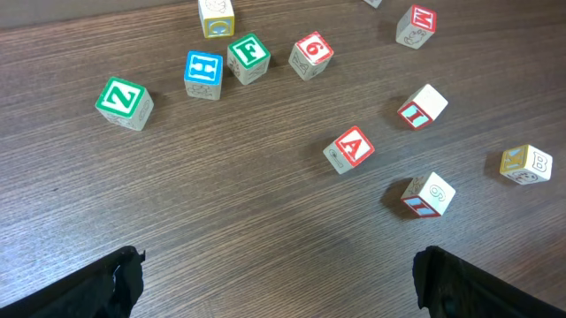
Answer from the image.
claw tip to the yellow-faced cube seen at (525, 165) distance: 31.4 centimetres
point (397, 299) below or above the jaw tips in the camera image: below
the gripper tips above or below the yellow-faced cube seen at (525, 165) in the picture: below
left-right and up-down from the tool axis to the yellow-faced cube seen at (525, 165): right 24.6 centimetres; down 6.0 centimetres
